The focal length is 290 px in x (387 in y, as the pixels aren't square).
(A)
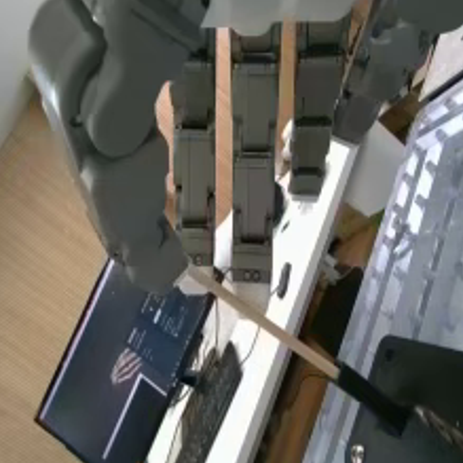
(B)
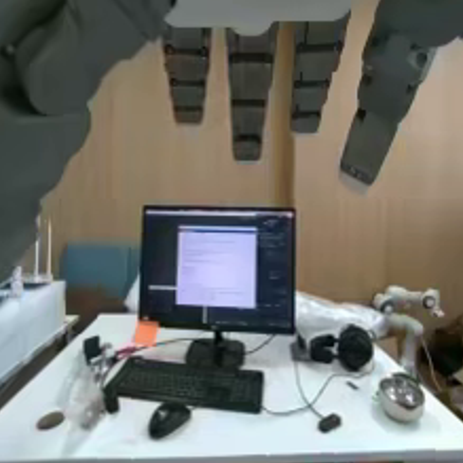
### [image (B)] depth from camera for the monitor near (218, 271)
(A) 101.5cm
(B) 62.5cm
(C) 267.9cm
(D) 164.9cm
A

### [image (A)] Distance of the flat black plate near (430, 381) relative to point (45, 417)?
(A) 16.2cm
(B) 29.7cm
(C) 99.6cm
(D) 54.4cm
C

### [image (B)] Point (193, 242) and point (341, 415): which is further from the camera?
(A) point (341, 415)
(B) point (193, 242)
B

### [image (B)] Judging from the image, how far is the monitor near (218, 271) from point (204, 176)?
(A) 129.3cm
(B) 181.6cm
B

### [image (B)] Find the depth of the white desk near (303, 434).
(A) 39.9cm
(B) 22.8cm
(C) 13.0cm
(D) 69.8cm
D

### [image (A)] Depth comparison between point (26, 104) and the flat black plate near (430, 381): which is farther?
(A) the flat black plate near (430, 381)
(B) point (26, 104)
B

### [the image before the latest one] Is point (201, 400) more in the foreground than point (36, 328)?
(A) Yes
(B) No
A

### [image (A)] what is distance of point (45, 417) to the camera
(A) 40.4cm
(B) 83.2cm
B

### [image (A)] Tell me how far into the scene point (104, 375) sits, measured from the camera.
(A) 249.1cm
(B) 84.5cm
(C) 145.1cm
B

